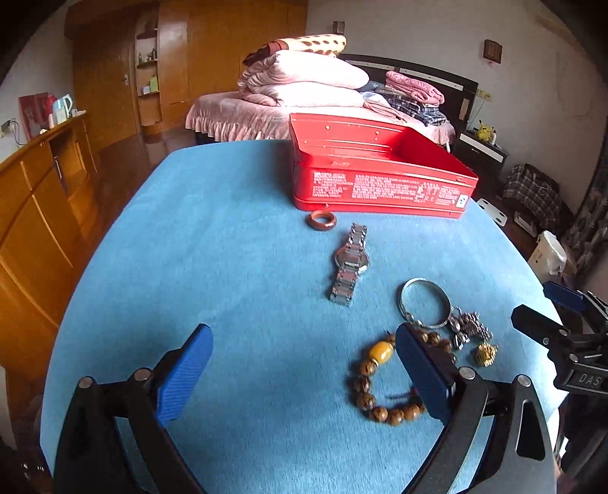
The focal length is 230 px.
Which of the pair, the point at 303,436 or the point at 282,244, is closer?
the point at 303,436

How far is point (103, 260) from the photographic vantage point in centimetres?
18.4

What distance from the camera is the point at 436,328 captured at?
0.16 meters

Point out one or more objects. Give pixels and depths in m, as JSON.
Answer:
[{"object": "watch", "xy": [350, 264], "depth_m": 0.193}, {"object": "red tin", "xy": [379, 178], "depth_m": 0.232}]

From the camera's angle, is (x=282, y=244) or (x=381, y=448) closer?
(x=381, y=448)

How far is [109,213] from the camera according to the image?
1113 mm

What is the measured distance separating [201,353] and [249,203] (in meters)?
0.20

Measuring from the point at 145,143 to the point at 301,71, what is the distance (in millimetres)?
2463

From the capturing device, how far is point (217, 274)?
7.36 inches

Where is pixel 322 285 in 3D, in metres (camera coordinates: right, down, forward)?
(0.015, 0.021, 0.187)

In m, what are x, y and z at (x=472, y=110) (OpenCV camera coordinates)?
(1.697, -1.492, 1.523)

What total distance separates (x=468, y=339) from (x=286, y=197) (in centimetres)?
24.5

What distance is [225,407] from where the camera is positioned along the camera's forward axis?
0.12 meters

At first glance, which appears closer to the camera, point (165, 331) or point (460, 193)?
point (165, 331)

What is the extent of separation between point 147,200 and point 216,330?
0.23 m

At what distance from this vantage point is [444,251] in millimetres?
227

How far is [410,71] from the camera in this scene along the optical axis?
69.83 inches

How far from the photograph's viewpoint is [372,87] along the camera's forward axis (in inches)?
77.33
